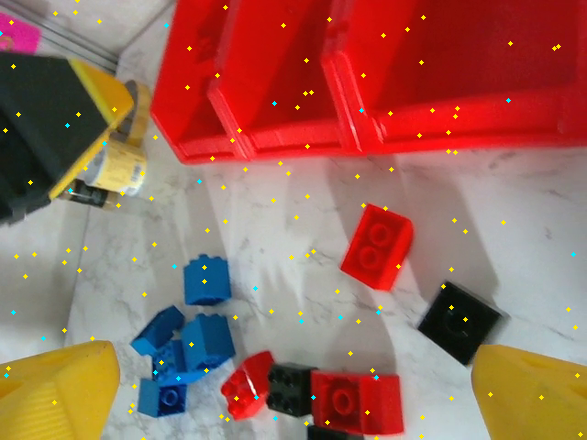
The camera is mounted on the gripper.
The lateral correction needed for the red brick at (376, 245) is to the right.
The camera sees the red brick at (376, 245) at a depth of 22.7 centimeters.
